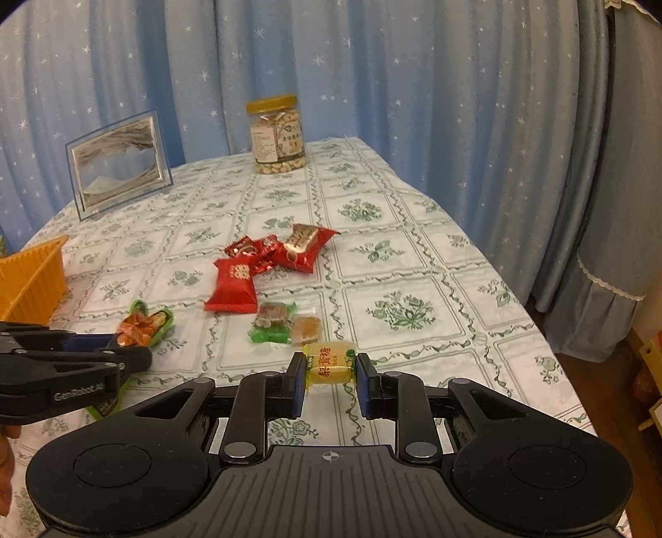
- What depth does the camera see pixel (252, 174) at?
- 21.5 inches
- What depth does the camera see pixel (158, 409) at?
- 2.8 inches
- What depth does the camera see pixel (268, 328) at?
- 9.0 inches
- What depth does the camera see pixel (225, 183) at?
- 20.4 inches
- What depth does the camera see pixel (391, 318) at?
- 9.3 inches
